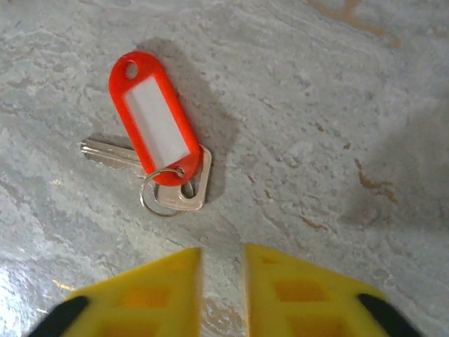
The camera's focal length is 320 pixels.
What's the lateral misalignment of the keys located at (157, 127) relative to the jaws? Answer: 0.9 inches to the left
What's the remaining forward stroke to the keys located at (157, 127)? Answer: 1.3 inches
